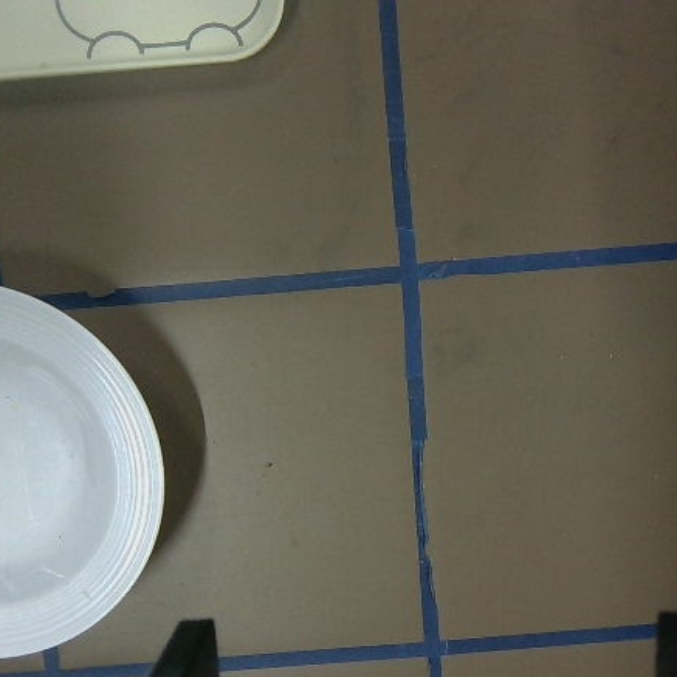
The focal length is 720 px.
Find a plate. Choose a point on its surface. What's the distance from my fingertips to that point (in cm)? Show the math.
Where the fingertips would meet: at (432, 636), depth ≈ 16.0 cm
Plate: at (22, 481), depth ≈ 43.7 cm
Forward = object depth − fingertip depth = 43.7 − 16.0 = 27.7 cm
Right of the fingertips ≈ -23.2 cm
Down from the fingertips ≈ 1.0 cm
Total distance = √(forward² + right² + down²) = √(27.7² + (-23.2)² + 1.0²) = 36.1 cm
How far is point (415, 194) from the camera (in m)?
0.419
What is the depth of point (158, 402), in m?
0.436
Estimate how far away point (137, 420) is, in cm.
40.6
